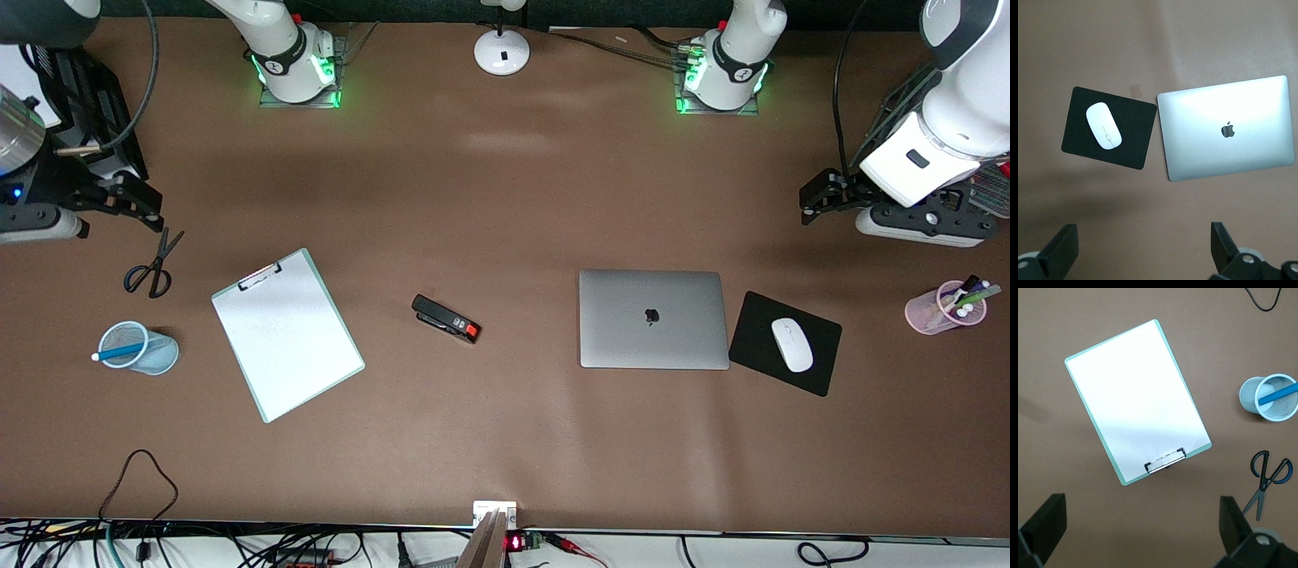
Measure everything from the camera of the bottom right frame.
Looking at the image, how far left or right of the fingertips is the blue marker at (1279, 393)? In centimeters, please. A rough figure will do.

24 centimeters right

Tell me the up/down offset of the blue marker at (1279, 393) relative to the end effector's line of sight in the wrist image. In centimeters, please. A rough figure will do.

5 centimeters up

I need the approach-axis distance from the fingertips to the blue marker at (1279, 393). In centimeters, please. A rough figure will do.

34 centimeters

